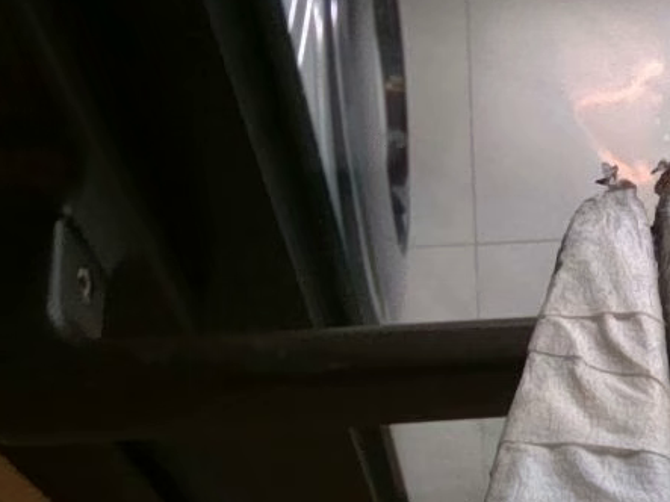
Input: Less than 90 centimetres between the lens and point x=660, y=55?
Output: no
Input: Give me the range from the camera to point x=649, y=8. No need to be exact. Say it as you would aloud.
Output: one hundred seventy-one centimetres
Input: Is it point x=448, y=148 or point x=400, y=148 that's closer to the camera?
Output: point x=400, y=148
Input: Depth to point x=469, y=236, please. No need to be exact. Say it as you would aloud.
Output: one hundred fifty-three centimetres
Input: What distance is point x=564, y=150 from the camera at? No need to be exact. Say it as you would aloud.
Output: one hundred fifty-nine centimetres
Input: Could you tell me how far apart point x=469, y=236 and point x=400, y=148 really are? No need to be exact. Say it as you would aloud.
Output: thirty-six centimetres
